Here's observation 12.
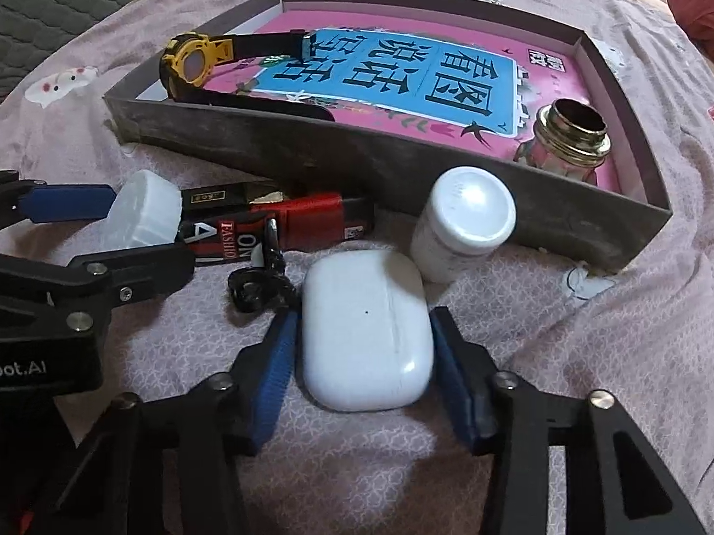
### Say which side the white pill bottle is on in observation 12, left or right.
right

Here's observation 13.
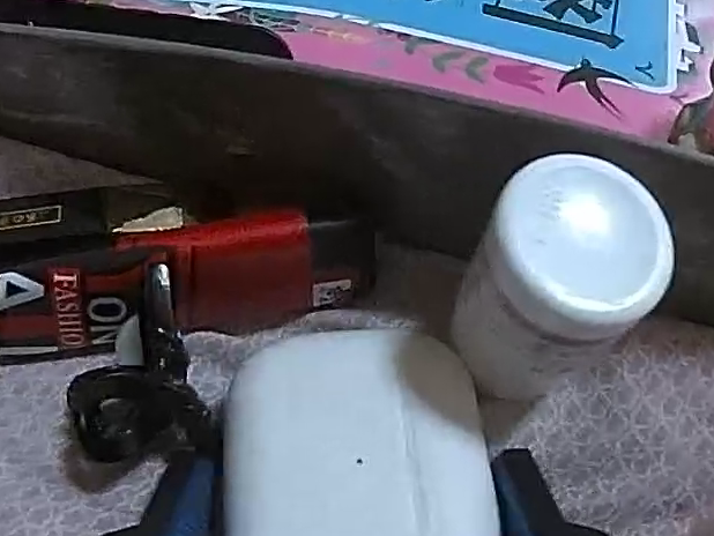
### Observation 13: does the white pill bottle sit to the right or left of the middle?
right

